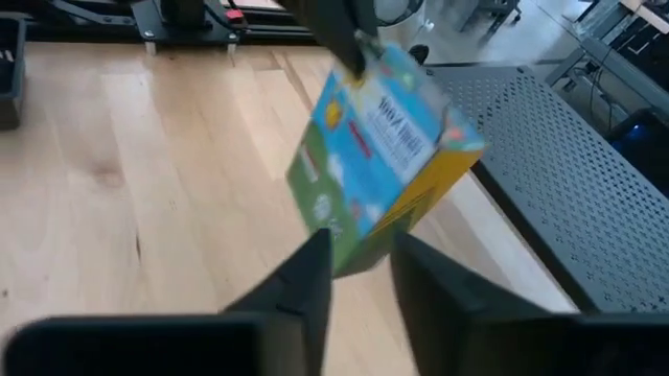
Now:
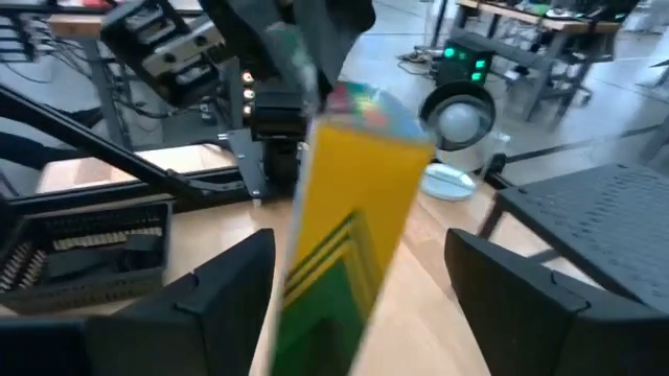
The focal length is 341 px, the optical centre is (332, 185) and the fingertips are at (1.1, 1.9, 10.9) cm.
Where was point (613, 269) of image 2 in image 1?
[491, 165]
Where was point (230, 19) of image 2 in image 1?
out of view
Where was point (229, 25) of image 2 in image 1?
out of view
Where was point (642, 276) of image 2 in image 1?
[510, 171]
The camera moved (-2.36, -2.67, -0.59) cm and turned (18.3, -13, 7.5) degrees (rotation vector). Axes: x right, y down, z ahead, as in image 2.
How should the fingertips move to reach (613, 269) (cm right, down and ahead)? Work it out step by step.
Match in image 1: (491, 165)
Lens distortion: too large to triangulate
Depth by eye ≈ 25.4 cm
Right of the camera ≈ 21.2 cm
Down from the camera ≈ 6.4 cm
From the fingertips = (right, down, depth) - fingertips = (21.2, 6.4, 25.4) - (1.1, 1.9, 10.9) = (20.1, 4.5, 14.5) cm
If I closed now, would that point be between the fingertips? no
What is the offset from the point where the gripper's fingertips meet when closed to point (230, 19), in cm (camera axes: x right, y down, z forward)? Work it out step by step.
Match in image 1: out of view, so can't triangulate
Depth by eye ≈ 16.7 cm
Right of the camera = (x - centre x) * depth / focal length = (230 - 332) * 16.7 / 341 = -5.0 cm
Down from the camera = (y - centre y) * depth / focal length = (19 - 185) * 16.7 / 341 = -8.1 cm
From the fingertips = (right, down, depth) - fingertips = (-5.0, -8.1, 16.7) - (1.1, 1.9, 10.9) = (-6.1, -10.0, 5.8) cm
If I closed now, would that point be between the fingertips? no
